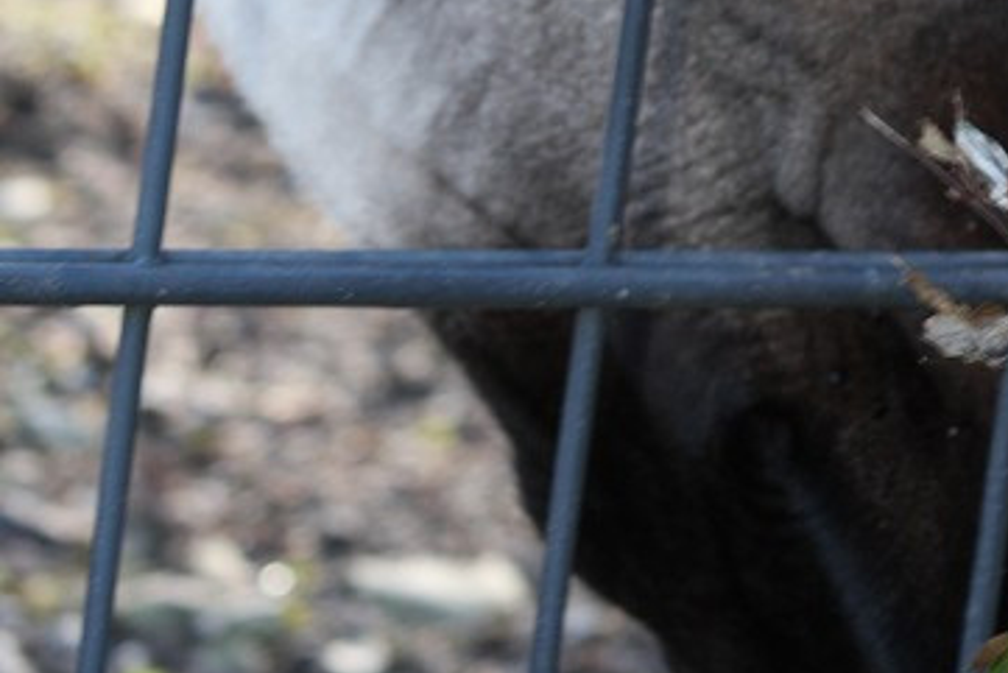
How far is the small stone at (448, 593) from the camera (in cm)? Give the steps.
Opposite edges: (349, 588), (529, 591)
True size ≈ 5.8 cm
Size in the image = √((529 - 349)² + (591 - 588)²) = 180 px
Focal length ≈ 8890 px
Distance from the camera = focal length × true size / size in the image = 8890 × 5.8 / 180 = 286.5 cm
